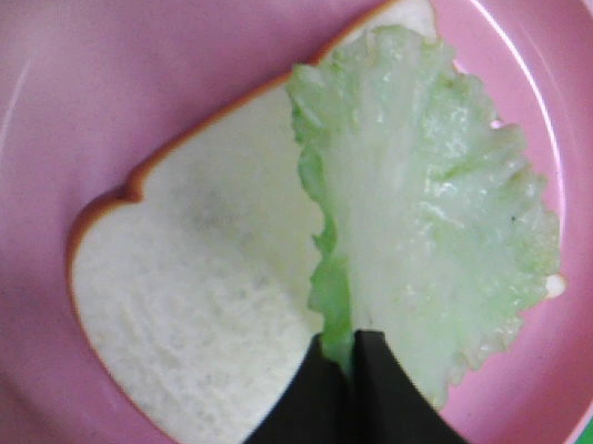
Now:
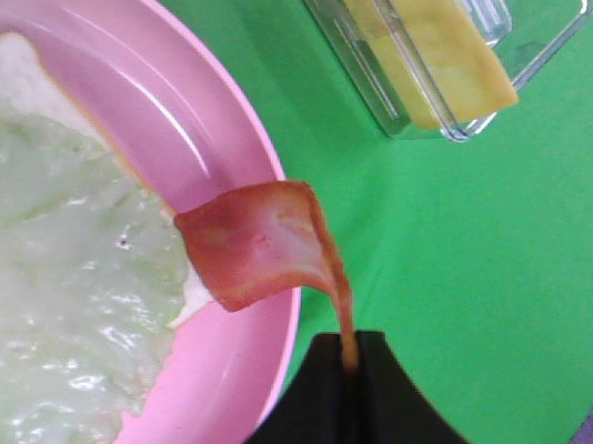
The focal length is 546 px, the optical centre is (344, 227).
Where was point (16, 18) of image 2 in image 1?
out of view
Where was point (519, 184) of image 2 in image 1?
out of view
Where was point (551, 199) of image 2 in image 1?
out of view
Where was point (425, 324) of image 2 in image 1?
out of view
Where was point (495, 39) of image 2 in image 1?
out of view
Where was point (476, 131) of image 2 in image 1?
out of view
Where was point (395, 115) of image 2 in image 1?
out of view
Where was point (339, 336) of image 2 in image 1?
on the gripper
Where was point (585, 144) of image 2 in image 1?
out of view
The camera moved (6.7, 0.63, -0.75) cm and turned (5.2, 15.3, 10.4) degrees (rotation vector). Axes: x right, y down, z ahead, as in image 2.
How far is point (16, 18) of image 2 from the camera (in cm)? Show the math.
In image 1: out of view, so can't triangulate
Estimated depth ≈ 17.6 cm
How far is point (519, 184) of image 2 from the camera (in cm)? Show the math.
In image 1: out of view, so can't triangulate
Estimated depth ≈ 32.1 cm
